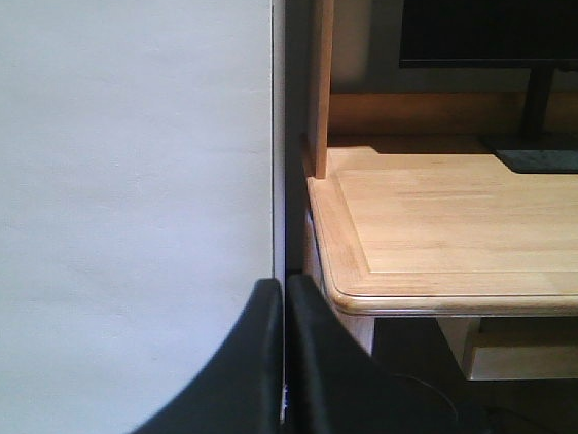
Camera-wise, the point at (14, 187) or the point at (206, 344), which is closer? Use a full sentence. In the depth comparison of the point at (14, 187) and the point at (206, 344), the closer one is the point at (14, 187).
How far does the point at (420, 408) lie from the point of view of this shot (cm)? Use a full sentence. Measured from the camera, the point at (420, 408) is 7.0 cm away.
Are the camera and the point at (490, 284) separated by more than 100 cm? No
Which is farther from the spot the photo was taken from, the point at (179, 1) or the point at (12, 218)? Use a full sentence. Comparing how far the point at (179, 1) and the point at (12, 218) are from the camera, the farther is the point at (12, 218).
